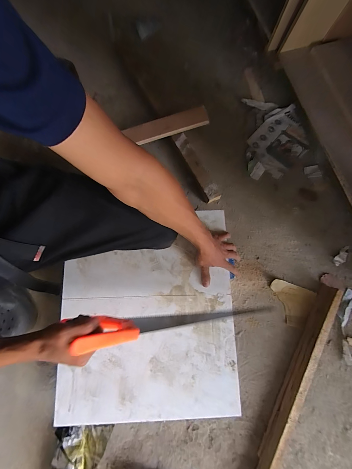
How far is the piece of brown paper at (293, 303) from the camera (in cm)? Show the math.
Edges: (269, 286), (312, 303)
Actual size ≈ 13.8 cm
Apparent size = √((312 − 269)² + (303 − 286)²) = 46 px
Focal length ≈ 200 px
Depth = focal length × actual size ÷ apparent size = 200 × 13.8 ÷ 46 = 60.0 cm
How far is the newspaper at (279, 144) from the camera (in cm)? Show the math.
Edges: (275, 104), (275, 178)
Actual size ≈ 25.7 cm
Apparent size = 178 − 104 = 74 px
Depth = focal length × actual size ÷ apparent size = 200 × 25.7 ÷ 74 = 69.5 cm
